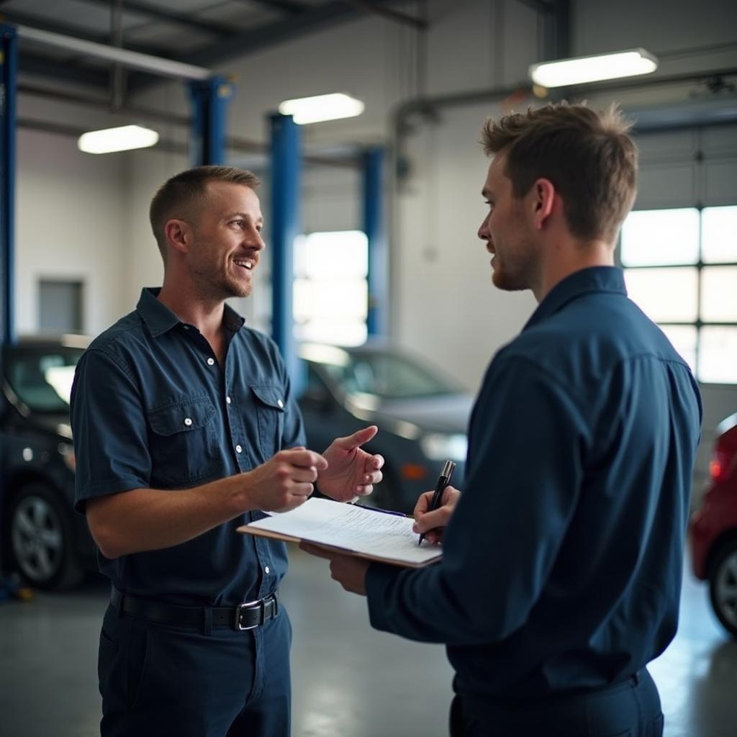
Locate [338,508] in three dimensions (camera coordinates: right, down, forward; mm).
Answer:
(-63, 296, 1978)

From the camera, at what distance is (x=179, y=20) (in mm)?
11766

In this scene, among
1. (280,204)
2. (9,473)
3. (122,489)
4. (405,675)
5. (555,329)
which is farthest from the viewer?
(280,204)

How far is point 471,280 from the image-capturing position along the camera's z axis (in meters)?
10.5

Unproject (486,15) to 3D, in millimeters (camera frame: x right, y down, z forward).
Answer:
(1276, -3828, 10156)

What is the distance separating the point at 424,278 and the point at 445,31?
2.77 m

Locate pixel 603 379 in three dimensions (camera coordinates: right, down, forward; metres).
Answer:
(0.34, 0.02, 1.35)

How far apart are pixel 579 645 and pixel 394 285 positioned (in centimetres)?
987

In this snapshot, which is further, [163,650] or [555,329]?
[163,650]

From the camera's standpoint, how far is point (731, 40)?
27.8 feet

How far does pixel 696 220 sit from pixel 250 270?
25.2 feet

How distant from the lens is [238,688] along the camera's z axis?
2.09m

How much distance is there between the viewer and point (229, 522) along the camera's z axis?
2.13 meters

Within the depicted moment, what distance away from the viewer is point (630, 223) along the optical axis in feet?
31.3

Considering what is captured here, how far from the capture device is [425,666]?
4.60 metres

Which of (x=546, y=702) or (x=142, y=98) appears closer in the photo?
(x=546, y=702)

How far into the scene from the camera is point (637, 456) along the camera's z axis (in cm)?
139

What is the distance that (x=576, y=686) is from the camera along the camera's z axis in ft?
4.73

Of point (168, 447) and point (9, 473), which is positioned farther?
point (9, 473)

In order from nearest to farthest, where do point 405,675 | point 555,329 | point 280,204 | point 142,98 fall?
point 555,329 < point 405,675 < point 280,204 < point 142,98

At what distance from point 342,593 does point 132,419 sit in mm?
4052

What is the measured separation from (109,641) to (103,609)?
11.5 feet

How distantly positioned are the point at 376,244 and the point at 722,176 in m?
3.93
